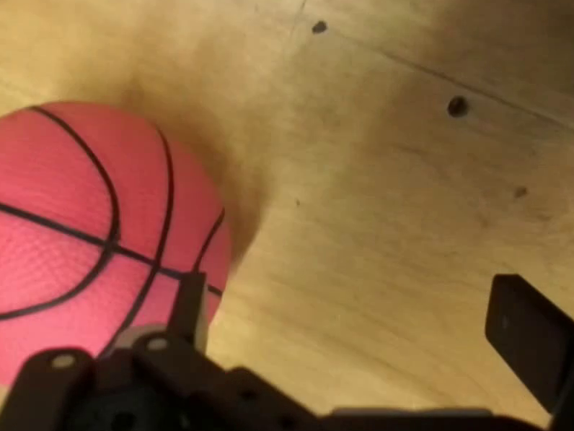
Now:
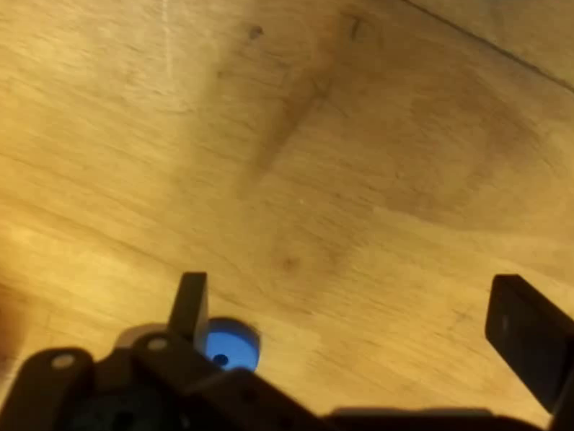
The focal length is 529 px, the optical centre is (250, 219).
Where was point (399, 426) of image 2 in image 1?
on the gripper
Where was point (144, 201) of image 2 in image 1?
[404, 325]
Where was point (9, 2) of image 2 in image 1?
[319, 173]
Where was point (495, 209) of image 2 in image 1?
out of view
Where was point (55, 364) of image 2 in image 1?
on the gripper
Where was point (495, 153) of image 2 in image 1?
out of view
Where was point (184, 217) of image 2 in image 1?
[437, 340]
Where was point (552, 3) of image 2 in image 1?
out of view
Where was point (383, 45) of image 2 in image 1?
out of view
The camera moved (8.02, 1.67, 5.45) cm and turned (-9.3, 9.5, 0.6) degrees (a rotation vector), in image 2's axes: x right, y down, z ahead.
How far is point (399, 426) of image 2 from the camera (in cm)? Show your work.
In image 1: it moves with the camera, so can't triangulate
Depth ≈ 9.4 cm
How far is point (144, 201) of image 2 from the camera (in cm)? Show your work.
In image 1: (404, 325)
Lens distortion: small
With the camera's turn undone = (404, 325) rotated by (9.3, -9.5, -0.6) degrees = (311, 234)
Disparity in x = 311 − 144 = 167 px
Pixels from centre = 311 − 250 = 61 px
Depth = (focal length × move right − pixels from centre × move ahead) ÷ disparity = (529 × 8.02 − 61 × 5.45) ÷ 167 = (4242.58 − 332.45) ÷ 167 = 3910.13 ÷ 167 = 23.4 cm
